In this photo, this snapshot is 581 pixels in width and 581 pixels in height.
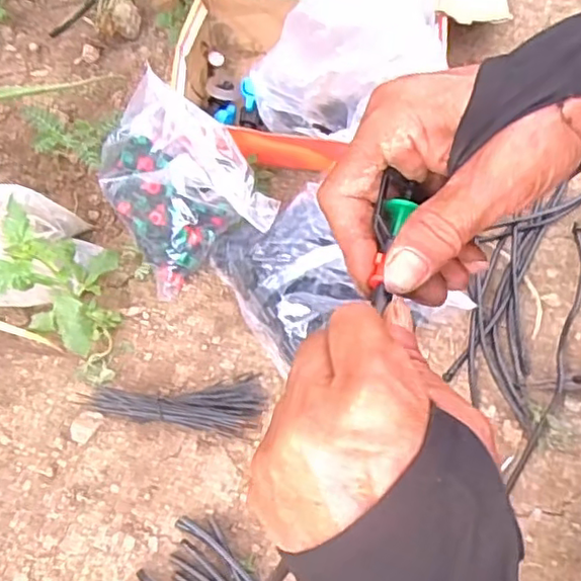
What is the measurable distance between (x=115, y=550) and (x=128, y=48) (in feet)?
2.04

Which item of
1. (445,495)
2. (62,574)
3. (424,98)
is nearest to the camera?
(445,495)

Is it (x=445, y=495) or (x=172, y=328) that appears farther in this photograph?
(x=172, y=328)

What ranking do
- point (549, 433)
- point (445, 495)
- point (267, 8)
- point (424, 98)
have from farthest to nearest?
point (267, 8), point (549, 433), point (424, 98), point (445, 495)

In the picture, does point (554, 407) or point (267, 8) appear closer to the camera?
point (554, 407)

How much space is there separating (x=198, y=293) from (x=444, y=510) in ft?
1.70

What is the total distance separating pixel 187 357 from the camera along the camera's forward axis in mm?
656

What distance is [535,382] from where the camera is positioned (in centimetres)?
63.2

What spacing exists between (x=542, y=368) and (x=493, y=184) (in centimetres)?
45.8

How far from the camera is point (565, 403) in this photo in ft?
2.03

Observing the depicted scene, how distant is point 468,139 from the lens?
9.52 inches

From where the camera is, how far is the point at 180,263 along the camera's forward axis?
0.68 metres

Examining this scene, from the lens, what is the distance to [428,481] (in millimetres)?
197

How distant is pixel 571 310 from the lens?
67.1 centimetres

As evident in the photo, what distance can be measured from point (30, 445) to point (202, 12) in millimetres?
495

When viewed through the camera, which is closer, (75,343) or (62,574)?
(62,574)

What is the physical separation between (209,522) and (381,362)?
42.3 cm

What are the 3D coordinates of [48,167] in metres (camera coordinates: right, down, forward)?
(-0.292, -0.148, 0.774)

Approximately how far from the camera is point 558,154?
0.776 ft

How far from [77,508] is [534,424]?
431 millimetres

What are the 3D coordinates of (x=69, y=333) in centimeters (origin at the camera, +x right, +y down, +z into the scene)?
(-21.1, 4.1, 61.3)

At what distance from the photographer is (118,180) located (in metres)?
0.70

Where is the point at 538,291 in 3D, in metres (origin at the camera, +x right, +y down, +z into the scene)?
(0.262, 0.001, 0.681)
